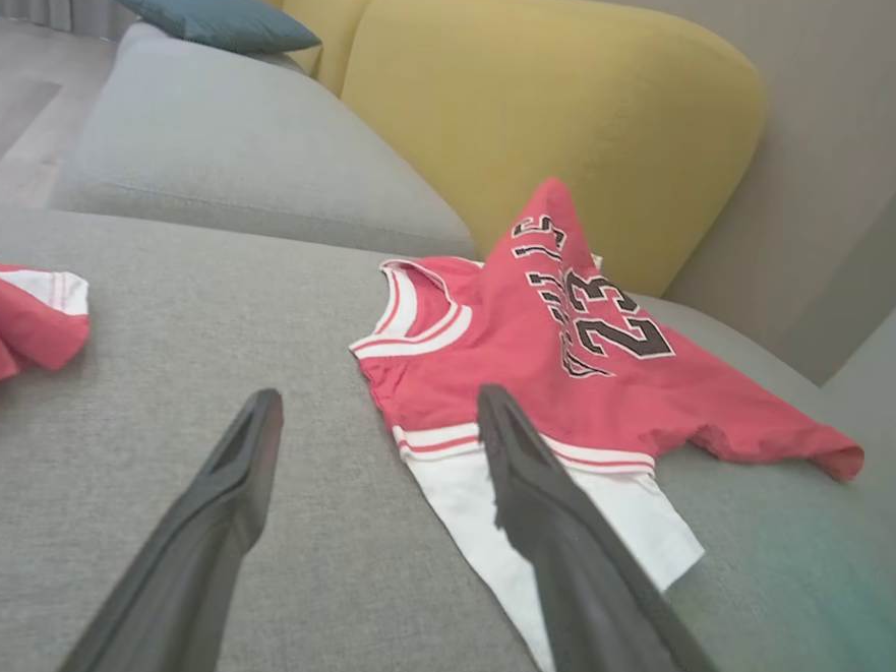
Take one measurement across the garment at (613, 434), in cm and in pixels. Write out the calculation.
True size ≈ 23.6 cm
Edge pixels: (489, 257), (699, 556)
Apparent size = √((699 - 489)² + (556 - 257)²) = 365 px
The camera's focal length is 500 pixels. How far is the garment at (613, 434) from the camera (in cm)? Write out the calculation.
Distance from the camera = focal length × true size / apparent size = 500 × 23.6 / 365 = 32.3 cm
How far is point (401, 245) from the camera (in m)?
0.68
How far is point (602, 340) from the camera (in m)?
0.41
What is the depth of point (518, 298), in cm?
34.2
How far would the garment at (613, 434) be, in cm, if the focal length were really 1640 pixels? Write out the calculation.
Distance from the camera = focal length × true size / apparent size = 1640 × 23.6 / 365 = 106.0 cm
